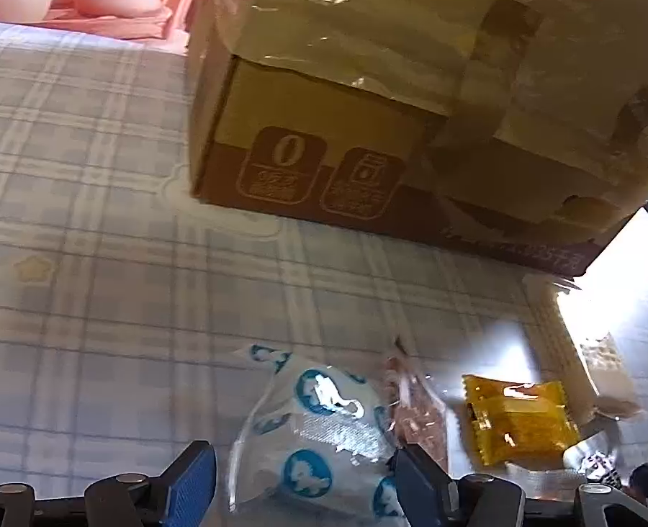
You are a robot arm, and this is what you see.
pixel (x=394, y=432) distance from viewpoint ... 177 millimeters.
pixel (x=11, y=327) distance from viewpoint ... 175 millimeters.
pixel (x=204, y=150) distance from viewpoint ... 243 millimeters.
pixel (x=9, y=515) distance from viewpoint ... 72 millimeters.
